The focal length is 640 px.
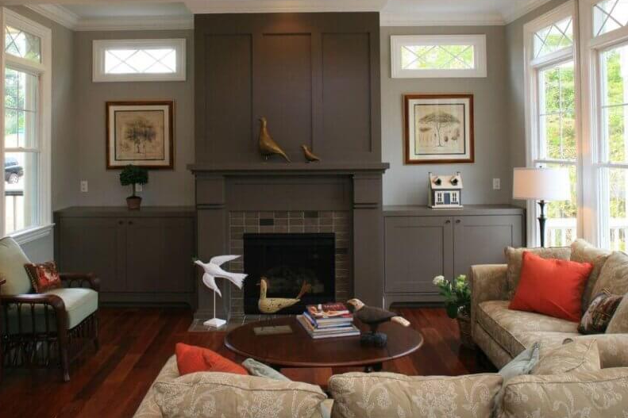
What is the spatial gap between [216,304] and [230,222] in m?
0.76

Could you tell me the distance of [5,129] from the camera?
209 inches

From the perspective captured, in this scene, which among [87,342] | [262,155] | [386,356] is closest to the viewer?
[386,356]

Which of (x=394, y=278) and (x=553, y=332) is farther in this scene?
(x=394, y=278)

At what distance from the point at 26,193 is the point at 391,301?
11.6 feet

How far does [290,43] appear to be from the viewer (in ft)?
18.9

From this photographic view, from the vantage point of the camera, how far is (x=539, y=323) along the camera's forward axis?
3.82 m

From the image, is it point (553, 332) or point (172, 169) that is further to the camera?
point (172, 169)

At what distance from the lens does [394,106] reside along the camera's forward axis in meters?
6.64

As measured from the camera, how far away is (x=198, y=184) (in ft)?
18.5

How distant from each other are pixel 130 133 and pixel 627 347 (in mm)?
5130

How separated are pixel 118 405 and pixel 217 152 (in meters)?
2.65

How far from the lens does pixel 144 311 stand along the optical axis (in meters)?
6.11

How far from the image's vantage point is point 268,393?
1744 mm

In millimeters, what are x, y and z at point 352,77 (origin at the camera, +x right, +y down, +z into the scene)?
(337, -1176, 5796)

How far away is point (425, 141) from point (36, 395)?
441 centimetres

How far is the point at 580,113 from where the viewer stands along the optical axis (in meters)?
5.06

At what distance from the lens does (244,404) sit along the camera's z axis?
5.60ft

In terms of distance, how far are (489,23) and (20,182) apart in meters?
4.76

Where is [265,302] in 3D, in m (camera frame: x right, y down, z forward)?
(-0.40, 0.77, 5.22)

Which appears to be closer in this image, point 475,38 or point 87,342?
point 87,342

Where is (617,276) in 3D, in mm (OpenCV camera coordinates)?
(1724, 386, 3716)

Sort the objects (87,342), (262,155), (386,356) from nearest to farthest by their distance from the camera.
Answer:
1. (386,356)
2. (87,342)
3. (262,155)
